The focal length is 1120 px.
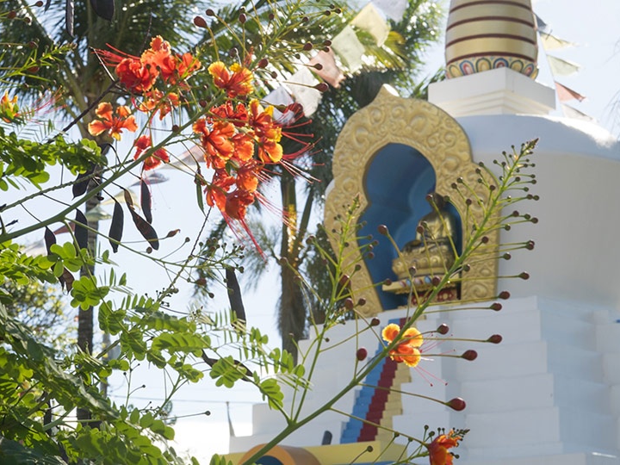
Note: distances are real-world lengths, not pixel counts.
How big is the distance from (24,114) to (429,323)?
7.66 m

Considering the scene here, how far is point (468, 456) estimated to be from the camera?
8764mm

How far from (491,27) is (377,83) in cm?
696

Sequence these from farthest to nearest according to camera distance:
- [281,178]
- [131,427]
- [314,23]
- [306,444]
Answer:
1. [281,178]
2. [306,444]
3. [314,23]
4. [131,427]

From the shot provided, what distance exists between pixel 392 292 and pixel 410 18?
9.44m

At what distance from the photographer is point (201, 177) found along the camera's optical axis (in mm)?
2294

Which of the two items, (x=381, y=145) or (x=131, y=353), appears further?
(x=381, y=145)

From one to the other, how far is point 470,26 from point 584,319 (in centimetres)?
334

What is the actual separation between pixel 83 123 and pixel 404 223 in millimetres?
3475

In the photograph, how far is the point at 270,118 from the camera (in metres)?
2.51

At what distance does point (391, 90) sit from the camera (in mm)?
10988

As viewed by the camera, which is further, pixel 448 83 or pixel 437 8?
pixel 437 8

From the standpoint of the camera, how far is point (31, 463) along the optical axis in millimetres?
1810

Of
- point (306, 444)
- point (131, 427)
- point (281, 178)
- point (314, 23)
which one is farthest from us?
point (281, 178)

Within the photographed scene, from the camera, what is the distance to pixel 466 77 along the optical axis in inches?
441

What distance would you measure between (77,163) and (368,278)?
28.5 ft

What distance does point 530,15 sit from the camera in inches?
453

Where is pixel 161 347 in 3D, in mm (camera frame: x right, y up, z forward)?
(-298, -231, 2247)

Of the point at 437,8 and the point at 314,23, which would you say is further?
the point at 437,8

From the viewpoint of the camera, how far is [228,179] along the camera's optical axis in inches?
97.8

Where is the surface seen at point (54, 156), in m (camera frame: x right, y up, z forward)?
(-0.53, 0.16, 2.32)

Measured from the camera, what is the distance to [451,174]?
33.4ft

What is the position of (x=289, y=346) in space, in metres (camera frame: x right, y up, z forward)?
(-0.30, -1.71, 16.80)
